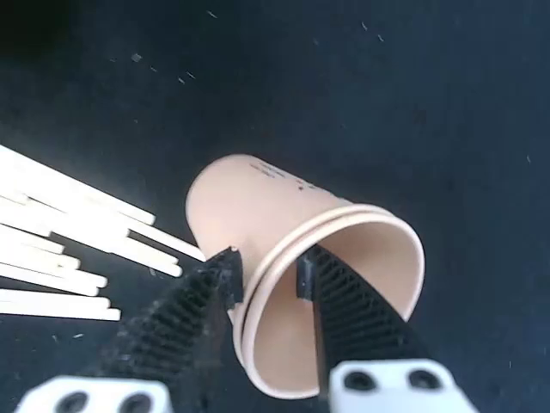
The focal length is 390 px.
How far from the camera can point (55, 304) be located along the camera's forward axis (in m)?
0.198

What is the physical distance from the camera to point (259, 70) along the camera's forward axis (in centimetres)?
19.8

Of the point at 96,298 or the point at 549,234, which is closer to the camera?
the point at 96,298

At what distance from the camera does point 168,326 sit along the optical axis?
0.094 m

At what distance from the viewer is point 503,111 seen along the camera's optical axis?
237 millimetres

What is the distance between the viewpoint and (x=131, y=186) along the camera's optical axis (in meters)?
0.195

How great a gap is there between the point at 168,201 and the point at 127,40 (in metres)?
0.078

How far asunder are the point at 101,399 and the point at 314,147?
0.543 ft

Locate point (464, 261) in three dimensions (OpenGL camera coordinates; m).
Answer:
(0.126, -0.039, -0.255)

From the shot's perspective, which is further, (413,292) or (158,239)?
(158,239)

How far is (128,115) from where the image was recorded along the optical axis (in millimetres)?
188

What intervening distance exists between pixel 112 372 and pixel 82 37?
0.154 m

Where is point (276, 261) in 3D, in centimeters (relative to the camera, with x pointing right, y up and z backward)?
(0.2, -1.9, -12.6)

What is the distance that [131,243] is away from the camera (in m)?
0.199

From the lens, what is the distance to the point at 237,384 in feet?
0.771

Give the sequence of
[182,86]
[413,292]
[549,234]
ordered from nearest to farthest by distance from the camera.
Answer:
[413,292] → [182,86] → [549,234]

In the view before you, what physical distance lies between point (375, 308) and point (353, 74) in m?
0.147
